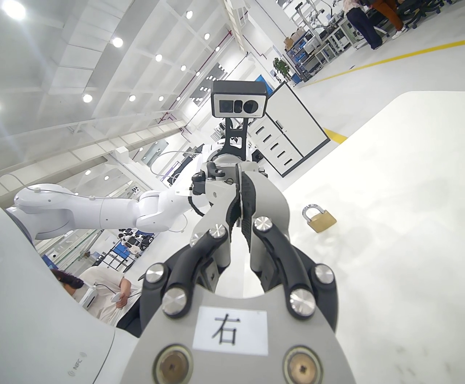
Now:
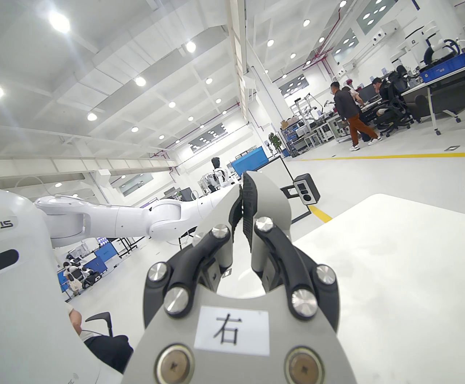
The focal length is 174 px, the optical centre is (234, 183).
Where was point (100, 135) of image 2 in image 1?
[102, 114]
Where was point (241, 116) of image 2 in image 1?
[238, 47]
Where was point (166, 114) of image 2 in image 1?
[157, 70]
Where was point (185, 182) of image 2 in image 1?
[198, 139]
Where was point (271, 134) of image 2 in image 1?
[276, 59]
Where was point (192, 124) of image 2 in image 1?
[187, 73]
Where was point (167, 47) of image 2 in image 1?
out of view
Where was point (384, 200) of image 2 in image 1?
[414, 98]
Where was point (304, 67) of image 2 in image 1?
out of view
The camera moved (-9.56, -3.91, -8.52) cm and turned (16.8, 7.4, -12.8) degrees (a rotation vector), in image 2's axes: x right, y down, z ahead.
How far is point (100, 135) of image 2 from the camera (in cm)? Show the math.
Match in image 1: (102, 114)
Lens distortion: too large to triangulate
Depth by eye ~ 448.9 cm
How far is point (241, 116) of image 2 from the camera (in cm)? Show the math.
Match in image 1: (238, 47)
Lens distortion: too large to triangulate
Depth by eye ~ 656.7 cm
